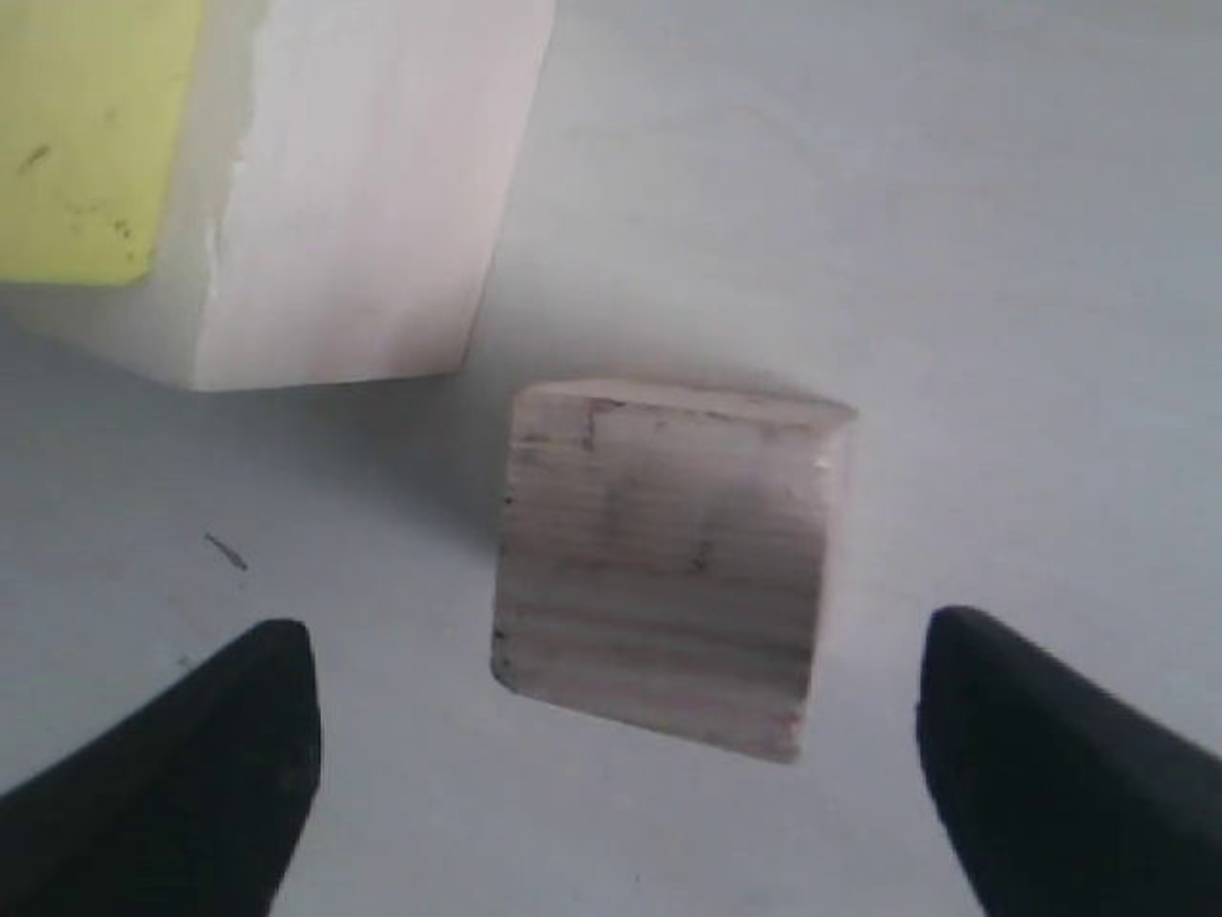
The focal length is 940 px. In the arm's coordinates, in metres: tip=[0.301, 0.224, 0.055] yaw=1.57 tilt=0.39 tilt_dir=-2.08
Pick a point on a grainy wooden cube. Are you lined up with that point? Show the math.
Grainy wooden cube: pixel (669, 562)
Where the gripper would land: (669, 620)
Gap right in the image ~ -0.001 m
Gap up in the image ~ 0.009 m
Image right, in the arm's axes = (cos(yaw), sin(yaw)) = (cos(1.57), sin(1.57)) = (0.001, 1.000)
Image up, in the arm's axes = (-sin(yaw), cos(yaw)) = (-1.000, 0.001)
Move = gap right * image right + gap up * image up = -0.001 * (0.001, 1.000) + 0.009 * (-1.000, 0.001) = (-0.009, -0.001) m
New position = tip + move = (0.301, 0.224) + (-0.009, -0.001) = (0.292, 0.223) m
Distance to move = sqrt((-0.009)**2 + (-0.001)**2) = 0.009 m
Lined up (within 0.02 m)? 0.009 < 0.02, so yes
